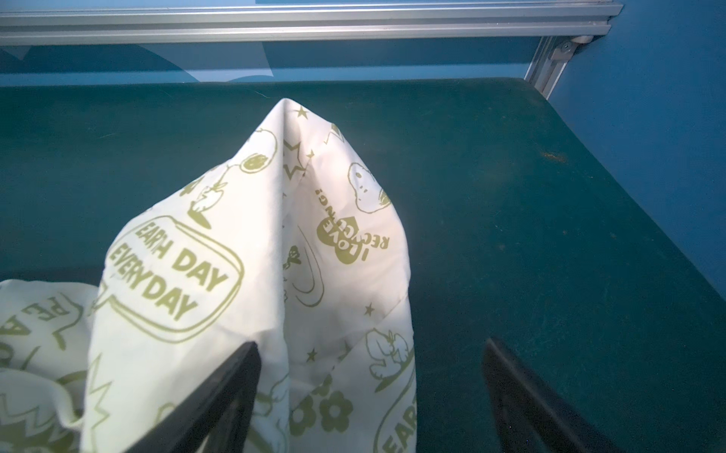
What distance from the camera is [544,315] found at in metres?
0.170

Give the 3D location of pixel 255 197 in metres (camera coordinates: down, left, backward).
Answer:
(-0.005, 0.048, -0.111)

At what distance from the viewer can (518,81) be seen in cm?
36.9

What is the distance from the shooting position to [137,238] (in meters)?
0.111

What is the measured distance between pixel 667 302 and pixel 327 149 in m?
0.248

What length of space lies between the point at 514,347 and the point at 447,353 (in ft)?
0.136

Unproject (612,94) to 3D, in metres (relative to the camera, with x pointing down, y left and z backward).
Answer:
(-0.123, -0.286, -0.293)

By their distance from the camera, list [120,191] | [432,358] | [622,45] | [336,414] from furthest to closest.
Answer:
[622,45], [120,191], [432,358], [336,414]

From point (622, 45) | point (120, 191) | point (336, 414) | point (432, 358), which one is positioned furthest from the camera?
point (622, 45)

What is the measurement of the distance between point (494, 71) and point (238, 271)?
1.429 ft

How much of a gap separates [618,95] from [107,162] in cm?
56.2

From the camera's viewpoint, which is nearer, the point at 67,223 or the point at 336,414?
the point at 336,414

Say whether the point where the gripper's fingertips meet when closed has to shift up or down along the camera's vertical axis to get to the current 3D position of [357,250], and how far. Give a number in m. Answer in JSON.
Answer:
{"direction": "up", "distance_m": 0.025}

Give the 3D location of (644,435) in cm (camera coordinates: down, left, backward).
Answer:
(11.0, -14.4, -13.2)

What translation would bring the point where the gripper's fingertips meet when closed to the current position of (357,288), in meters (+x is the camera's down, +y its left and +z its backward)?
(-0.004, 0.004, -0.066)

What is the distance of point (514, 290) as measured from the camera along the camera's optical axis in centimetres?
18.1

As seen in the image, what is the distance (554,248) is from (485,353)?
159 millimetres

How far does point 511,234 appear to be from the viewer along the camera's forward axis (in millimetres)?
210

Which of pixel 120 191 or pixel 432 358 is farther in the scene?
pixel 120 191

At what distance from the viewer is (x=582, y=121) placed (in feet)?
1.093

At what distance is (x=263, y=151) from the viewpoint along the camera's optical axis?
0.409 feet

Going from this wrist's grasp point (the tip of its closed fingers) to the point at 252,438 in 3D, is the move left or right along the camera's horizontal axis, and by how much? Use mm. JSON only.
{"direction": "left", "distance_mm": 36}

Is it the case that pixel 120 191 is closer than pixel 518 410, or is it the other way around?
pixel 518 410

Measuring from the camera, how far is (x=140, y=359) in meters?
0.084

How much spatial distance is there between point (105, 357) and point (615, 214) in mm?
335

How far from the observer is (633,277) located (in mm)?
185

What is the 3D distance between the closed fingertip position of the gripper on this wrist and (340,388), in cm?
5.8
